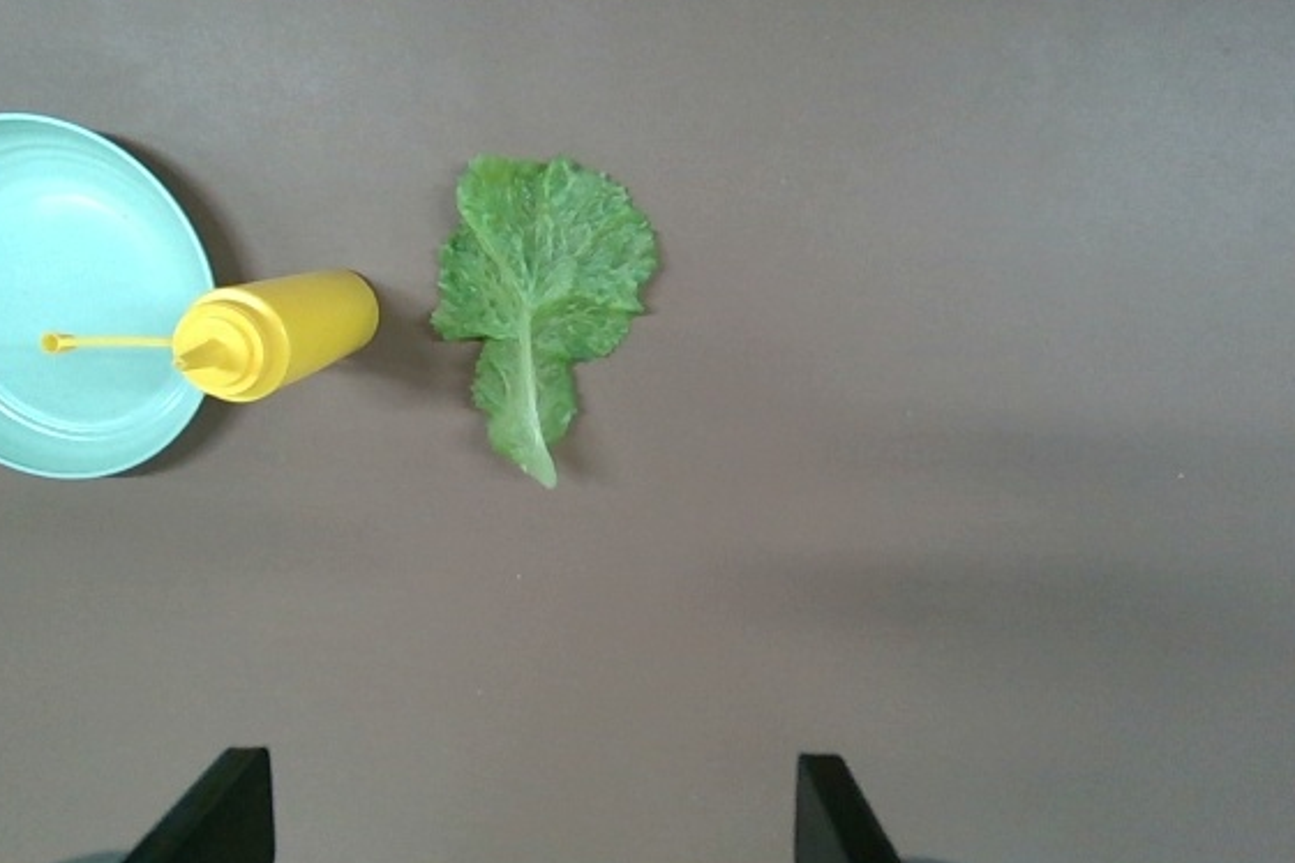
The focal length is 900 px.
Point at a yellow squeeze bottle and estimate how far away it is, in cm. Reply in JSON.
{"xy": [250, 340], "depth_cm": 35.8}
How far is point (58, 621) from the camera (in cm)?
56.5
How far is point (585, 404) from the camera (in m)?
0.508
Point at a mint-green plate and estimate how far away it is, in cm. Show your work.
Position in the image: (19, 227)
Opposite edges: (19, 468), (54, 122)
Span in the image = √((54 − 19)² + (468 − 122)²) = 348 px
Actual span ≈ 19.6 cm
Distance = focal length × actual span / span in the image = 900 × 19.6 / 348 = 50.7 cm
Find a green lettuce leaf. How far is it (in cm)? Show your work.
Position in the image: (552, 250)
Opposite edges: (474, 397), (588, 171)
Span in the image = √((588 − 474)² + (397 − 171)²) = 253 px
Actual span ≈ 13.6 cm
Distance = focal length × actual span / span in the image = 900 × 13.6 / 253 = 48.4 cm
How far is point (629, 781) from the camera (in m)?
0.567
